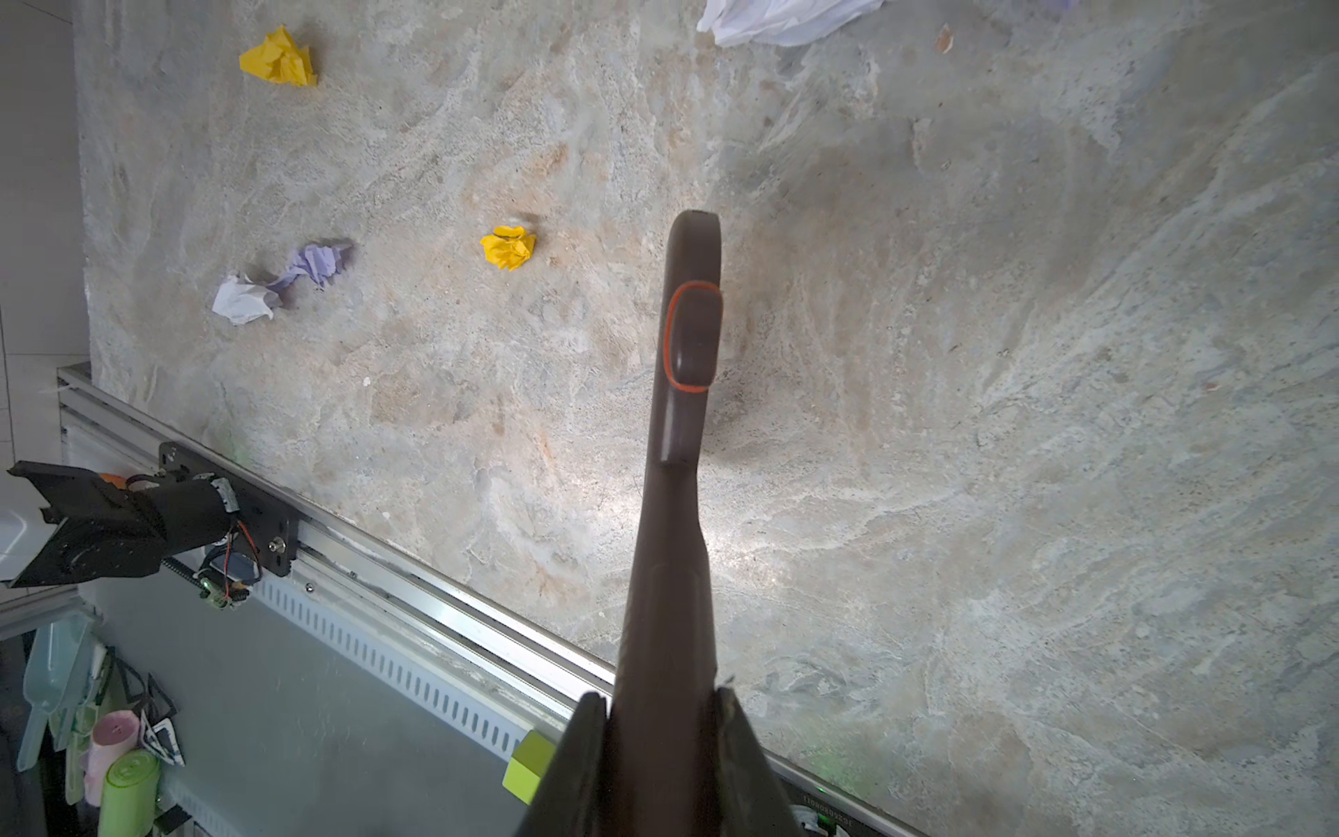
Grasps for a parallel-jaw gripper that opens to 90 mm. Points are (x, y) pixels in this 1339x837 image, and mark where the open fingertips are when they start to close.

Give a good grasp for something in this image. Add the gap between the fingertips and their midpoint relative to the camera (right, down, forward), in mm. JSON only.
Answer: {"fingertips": [[277, 332], [295, 246]], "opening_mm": 75, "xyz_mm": [-311, -133, 406]}

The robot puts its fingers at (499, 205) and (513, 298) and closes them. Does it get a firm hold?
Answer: Yes

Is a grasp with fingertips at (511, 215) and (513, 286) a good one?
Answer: Yes

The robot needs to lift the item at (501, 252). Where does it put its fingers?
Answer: [[508, 217], [518, 283]]

